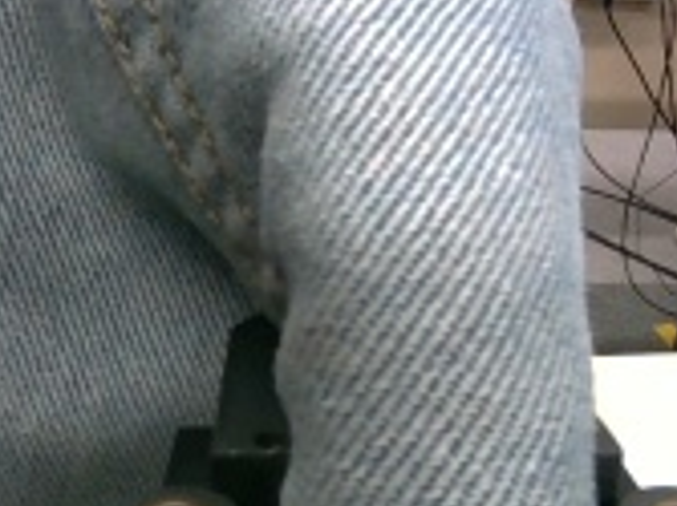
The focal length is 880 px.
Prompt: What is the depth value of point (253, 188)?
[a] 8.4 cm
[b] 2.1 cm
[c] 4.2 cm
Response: [a]

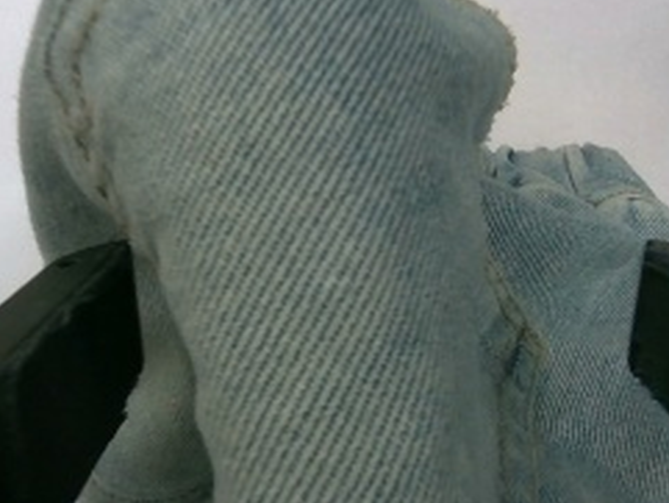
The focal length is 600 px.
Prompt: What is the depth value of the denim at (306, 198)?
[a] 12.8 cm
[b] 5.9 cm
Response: [b]

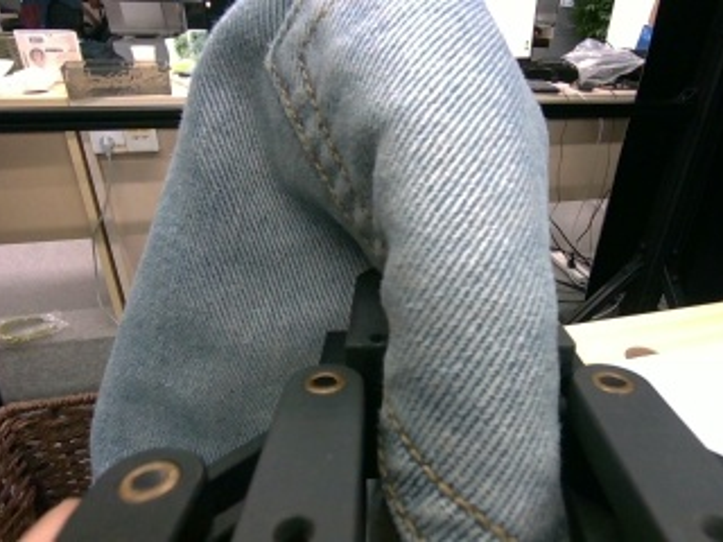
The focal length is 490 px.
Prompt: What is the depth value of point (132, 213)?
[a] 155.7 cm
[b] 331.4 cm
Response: [a]

